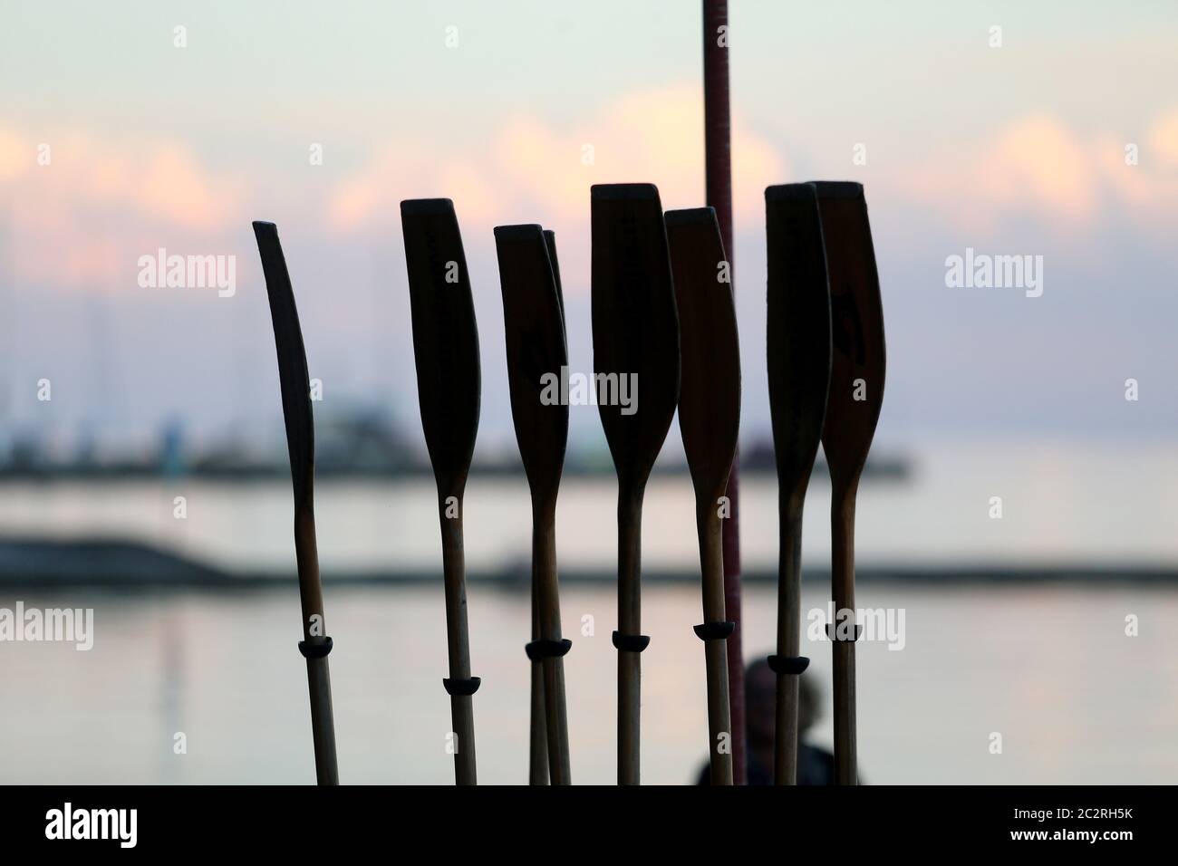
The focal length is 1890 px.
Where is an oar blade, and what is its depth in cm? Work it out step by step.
Pixel: (796, 330)
Edge pixels: (793, 184), (797, 505)
Apparent size = √((797 - 793)² + (505 - 184)²) = 321 px
Actual size ≈ 54.6 cm
Distance from the camera = focal length · actual size / apparent size = 1890 · 54.6 / 321 = 321.5 cm
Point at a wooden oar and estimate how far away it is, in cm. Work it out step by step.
Pixel: (847, 422)
Edge pixels: (843, 780), (852, 187)
Apparent size = √((852 - 843)² + (780 - 187)²) = 593 px
Actual size ≈ 103.4 cm
Distance from the camera = focal length · actual size / apparent size = 1890 · 103.4 / 593 = 329.6 cm
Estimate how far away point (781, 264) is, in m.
3.226
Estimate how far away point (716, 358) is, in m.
3.338
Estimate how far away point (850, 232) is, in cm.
329.2
